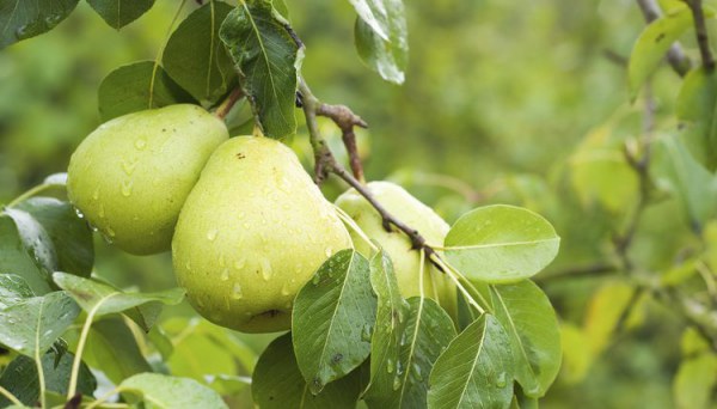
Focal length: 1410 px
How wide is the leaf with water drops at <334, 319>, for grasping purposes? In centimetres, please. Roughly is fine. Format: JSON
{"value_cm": 3}

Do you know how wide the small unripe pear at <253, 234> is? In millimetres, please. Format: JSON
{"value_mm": 70}

